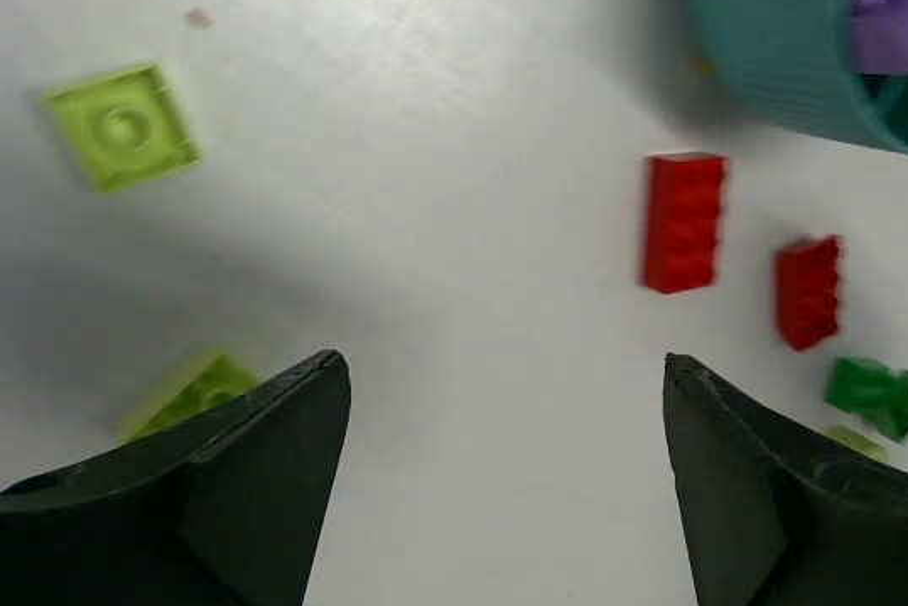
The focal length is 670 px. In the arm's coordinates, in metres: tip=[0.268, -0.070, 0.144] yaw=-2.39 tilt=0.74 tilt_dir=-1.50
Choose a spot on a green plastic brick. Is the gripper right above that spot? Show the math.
Green plastic brick: pixel (122, 122)
Spot straight below the gripper: (348, 241)
Offset right in the image ~ -0.069 m
Offset up in the image ~ 0.049 m
Image right, in the arm's axes = (cos(yaw), sin(yaw)) = (cos(-2.39), sin(-2.39)) = (-0.731, -0.683)
Image up, in the arm's axes = (-sin(yaw), cos(yaw)) = (0.683, -0.731)
Move = offset right * image right + offset up * image up = -0.069 * (-0.731, -0.683) + 0.049 * (0.683, -0.731) = (0.084, 0.011) m
New position = tip + move = (0.268, -0.070) + (0.084, 0.011) = (0.352, -0.059) m
Distance to move = sqrt(0.084**2 + 0.011**2) = 0.085 m
Lined up (within 0.02 m)? 0.085 >= 0.02, so no
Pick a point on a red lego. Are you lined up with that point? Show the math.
Red lego: pixel (684, 181)
Spot straight below the gripper: (348, 241)
Offset right in the image ~ 0.146 m
Offset up in the image ~ 0.016 m
Image right, in the arm's axes = (cos(yaw), sin(yaw)) = (cos(-2.39), sin(-2.39)) = (-0.731, -0.683)
Image up, in the arm's axes = (-sin(yaw), cos(yaw)) = (0.683, -0.731)
Move = offset right * image right + offset up * image up = 0.146 * (-0.731, -0.683) + 0.016 * (0.683, -0.731) = (-0.096, -0.111) m
New position = tip + move = (0.268, -0.070) + (-0.096, -0.111) = (0.172, -0.181) m
Distance to move = sqrt((-0.096)**2 + (-0.111)**2) = 0.147 m
Lined up (within 0.02 m)? 0.147 >= 0.02, so no
